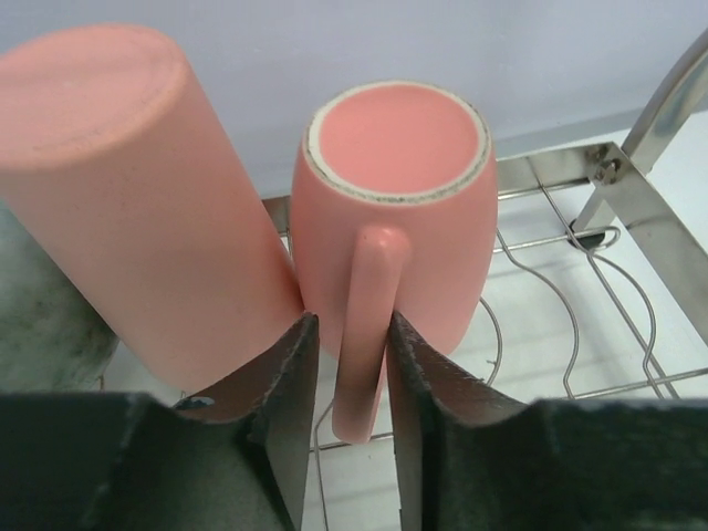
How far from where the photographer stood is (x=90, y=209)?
109mm

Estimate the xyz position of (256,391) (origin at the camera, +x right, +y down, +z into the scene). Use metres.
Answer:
(-0.019, 0.023, 0.082)

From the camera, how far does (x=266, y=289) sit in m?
0.17

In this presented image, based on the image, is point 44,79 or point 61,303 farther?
point 61,303

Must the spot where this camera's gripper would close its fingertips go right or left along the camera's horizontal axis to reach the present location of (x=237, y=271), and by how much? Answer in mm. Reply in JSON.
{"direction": "left", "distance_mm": 41}

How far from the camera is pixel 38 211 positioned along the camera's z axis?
4.21 inches

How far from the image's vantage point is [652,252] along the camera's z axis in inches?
8.65

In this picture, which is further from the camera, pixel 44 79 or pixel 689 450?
pixel 44 79

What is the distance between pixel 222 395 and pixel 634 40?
0.38 m

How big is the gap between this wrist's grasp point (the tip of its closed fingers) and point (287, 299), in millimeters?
46

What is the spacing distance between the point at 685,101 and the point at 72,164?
241 millimetres

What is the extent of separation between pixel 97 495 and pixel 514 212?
31.2 centimetres

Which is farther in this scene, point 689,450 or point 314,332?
point 314,332

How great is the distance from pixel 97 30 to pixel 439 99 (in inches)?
4.06

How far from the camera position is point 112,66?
0.11m

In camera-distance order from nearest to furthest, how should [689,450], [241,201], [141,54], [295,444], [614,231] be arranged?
1. [689,450]
2. [295,444]
3. [141,54]
4. [241,201]
5. [614,231]

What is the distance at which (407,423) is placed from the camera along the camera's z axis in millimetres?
86

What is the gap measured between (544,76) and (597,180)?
0.12 meters

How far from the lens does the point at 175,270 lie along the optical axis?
5.29 inches

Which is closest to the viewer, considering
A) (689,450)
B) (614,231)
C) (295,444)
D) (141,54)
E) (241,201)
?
(689,450)

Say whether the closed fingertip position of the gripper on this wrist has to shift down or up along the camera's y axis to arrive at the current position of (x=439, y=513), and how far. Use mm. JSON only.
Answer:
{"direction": "down", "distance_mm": 19}

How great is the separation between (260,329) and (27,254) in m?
0.09

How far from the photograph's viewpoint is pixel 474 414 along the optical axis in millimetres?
67

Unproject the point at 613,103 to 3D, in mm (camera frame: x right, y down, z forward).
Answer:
(216, -139, 359)

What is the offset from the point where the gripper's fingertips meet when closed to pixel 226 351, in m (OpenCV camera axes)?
(-0.051, 0.014, 0.021)

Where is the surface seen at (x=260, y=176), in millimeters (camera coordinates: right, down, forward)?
(-71, -70, 327)

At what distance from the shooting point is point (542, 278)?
0.25 m
